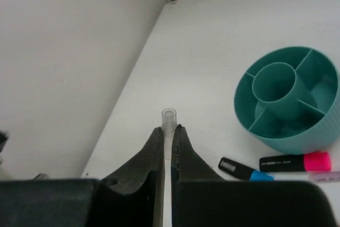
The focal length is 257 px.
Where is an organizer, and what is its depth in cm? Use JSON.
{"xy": [325, 127], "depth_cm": 31.6}
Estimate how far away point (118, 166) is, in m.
0.686
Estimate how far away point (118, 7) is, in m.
0.869
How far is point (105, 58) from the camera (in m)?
0.849
